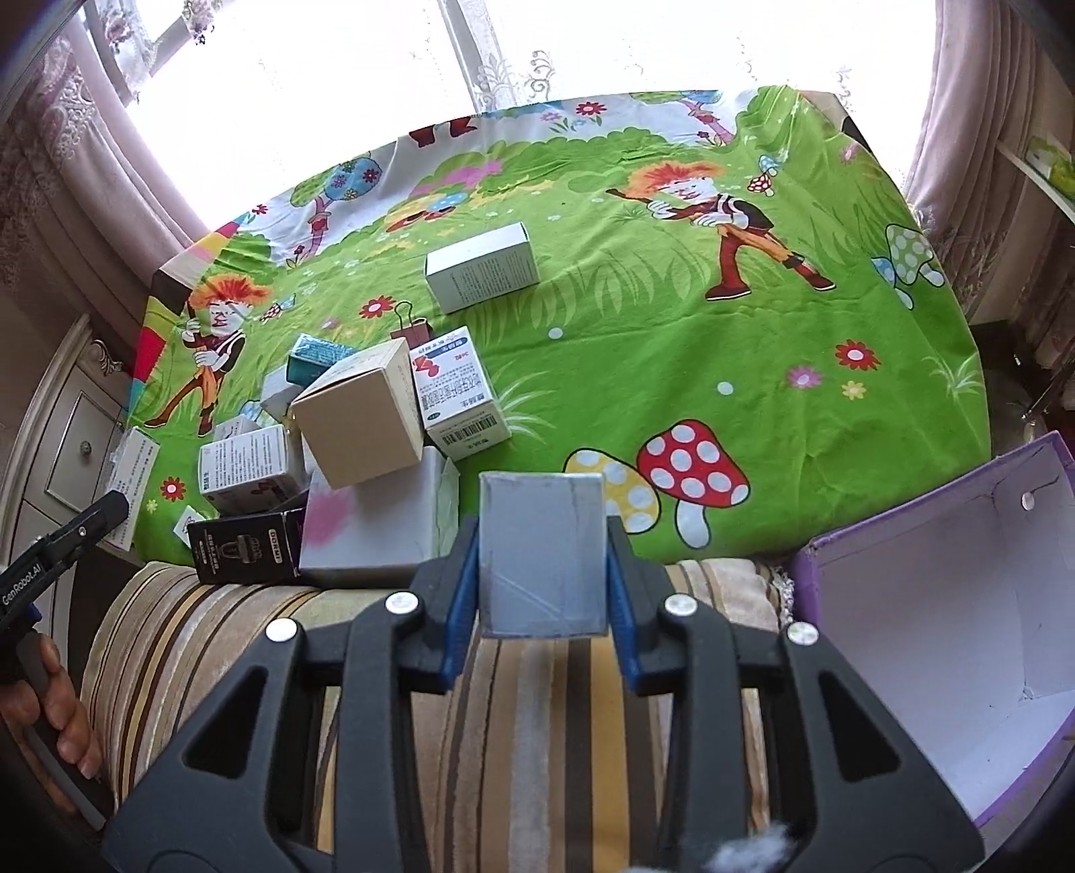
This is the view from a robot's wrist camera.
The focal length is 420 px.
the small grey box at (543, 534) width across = 32 mm.
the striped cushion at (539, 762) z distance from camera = 88 mm.
